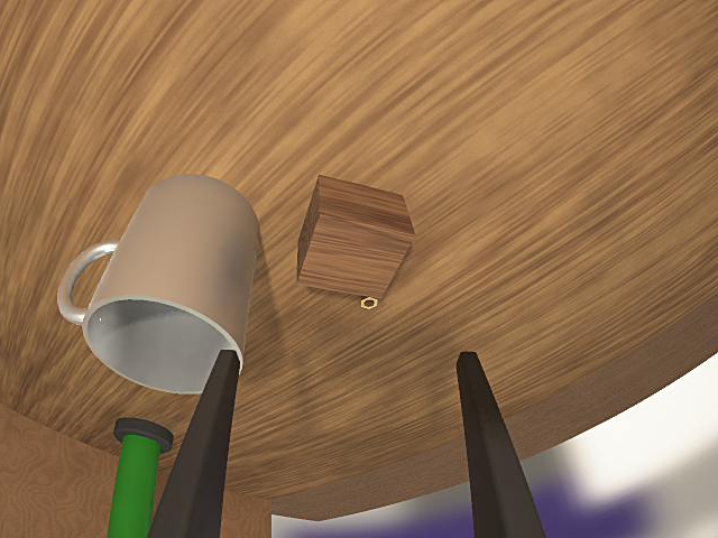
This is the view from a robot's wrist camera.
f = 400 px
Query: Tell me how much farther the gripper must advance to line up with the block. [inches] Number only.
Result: 3.7
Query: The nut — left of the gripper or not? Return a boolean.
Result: False
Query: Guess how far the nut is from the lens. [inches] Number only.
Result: 12.6
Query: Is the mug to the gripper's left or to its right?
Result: left
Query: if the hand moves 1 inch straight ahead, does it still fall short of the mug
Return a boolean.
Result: True
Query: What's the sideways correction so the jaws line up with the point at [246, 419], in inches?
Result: 5.2 to the left
